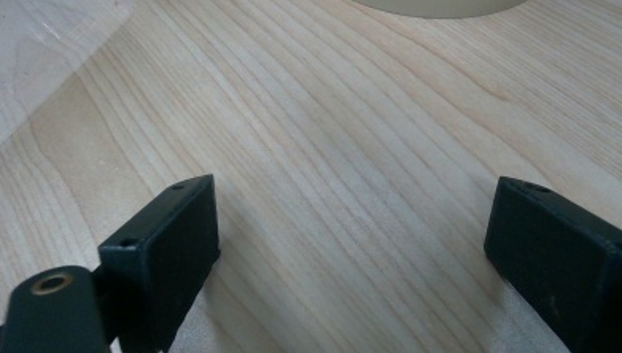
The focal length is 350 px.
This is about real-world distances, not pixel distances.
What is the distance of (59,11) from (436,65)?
0.162 m

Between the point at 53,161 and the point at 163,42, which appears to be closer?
the point at 53,161

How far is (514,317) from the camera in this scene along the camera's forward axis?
91mm

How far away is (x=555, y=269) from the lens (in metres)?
0.065

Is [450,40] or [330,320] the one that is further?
[450,40]

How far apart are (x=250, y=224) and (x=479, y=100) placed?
0.093m

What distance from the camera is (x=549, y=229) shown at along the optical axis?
67 millimetres

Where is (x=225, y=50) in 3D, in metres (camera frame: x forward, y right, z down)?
(0.140, -0.034, -0.051)

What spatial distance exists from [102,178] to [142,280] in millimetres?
67

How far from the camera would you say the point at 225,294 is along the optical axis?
9.5 cm

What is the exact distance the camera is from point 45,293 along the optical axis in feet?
0.183

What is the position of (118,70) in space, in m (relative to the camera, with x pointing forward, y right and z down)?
(0.135, -0.075, -0.041)

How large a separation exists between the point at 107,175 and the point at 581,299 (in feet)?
0.422

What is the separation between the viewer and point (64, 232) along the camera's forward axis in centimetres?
10.4

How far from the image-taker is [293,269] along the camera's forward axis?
0.098m

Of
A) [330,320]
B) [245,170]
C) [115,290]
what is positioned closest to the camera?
[115,290]

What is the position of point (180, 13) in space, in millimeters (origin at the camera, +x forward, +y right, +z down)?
(151, -57, -71)

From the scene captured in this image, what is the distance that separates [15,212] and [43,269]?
22 mm

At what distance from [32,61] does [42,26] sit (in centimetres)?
2.1

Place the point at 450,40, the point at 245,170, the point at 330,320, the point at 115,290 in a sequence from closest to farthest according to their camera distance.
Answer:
the point at 115,290 → the point at 330,320 → the point at 245,170 → the point at 450,40

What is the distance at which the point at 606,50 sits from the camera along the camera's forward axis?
136mm

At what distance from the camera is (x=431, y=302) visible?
0.093m

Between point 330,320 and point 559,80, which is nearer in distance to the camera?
point 330,320
